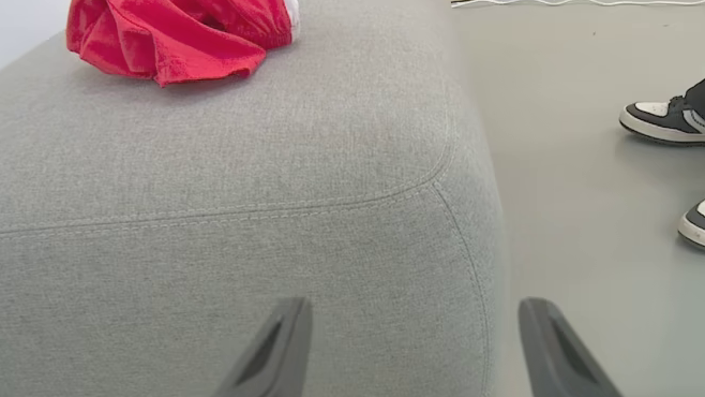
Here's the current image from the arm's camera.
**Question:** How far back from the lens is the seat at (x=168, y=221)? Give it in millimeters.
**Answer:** 342

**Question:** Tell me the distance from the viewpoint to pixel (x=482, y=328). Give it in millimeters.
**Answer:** 367

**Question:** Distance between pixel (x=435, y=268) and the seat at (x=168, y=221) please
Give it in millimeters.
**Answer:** 169

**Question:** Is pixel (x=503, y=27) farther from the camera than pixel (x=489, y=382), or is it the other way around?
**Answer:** pixel (x=503, y=27)

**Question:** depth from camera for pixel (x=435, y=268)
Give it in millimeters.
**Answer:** 335

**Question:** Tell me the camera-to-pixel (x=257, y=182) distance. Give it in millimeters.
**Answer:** 340

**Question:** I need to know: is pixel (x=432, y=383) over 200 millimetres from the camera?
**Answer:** yes

